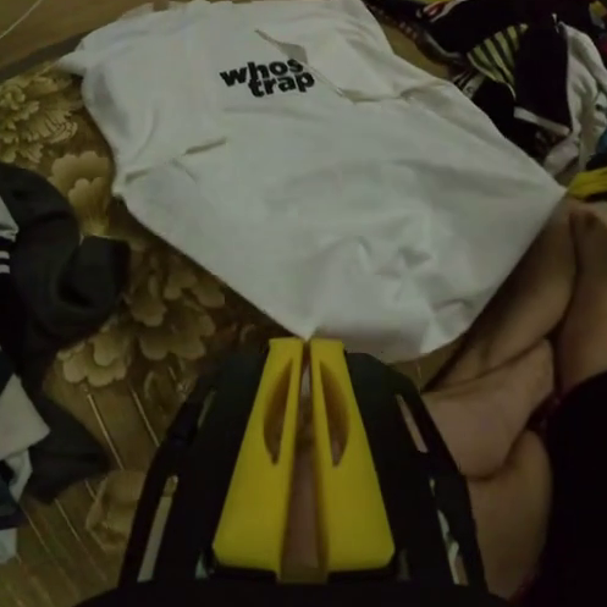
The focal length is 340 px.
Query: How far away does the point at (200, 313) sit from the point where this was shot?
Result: 43.1 cm.
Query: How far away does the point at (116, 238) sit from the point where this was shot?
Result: 41.6 cm.
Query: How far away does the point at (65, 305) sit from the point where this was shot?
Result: 32.3 cm.
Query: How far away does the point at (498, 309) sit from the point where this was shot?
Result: 52.4 cm.
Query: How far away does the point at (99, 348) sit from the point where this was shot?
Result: 38.3 cm.
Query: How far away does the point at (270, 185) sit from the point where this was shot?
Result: 46.7 cm.
